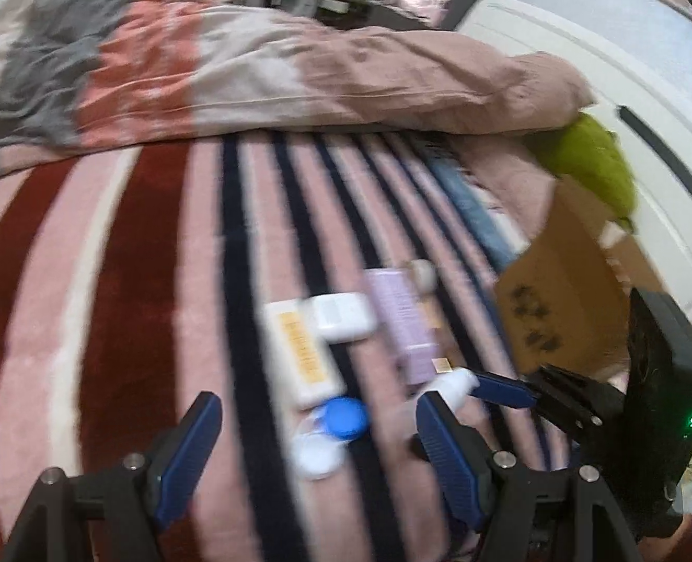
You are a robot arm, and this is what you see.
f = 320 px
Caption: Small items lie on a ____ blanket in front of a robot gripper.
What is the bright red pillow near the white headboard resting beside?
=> The pillow is green, not red
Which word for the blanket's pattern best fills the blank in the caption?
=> Striped
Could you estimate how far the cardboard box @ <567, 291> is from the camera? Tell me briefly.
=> Looks like 25.5 centimetres.
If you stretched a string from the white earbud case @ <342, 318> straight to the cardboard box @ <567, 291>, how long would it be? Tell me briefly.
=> My estimate is 21.8 centimetres.
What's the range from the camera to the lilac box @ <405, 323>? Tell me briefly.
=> Maybe 25.1 centimetres.
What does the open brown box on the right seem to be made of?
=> Cardboard
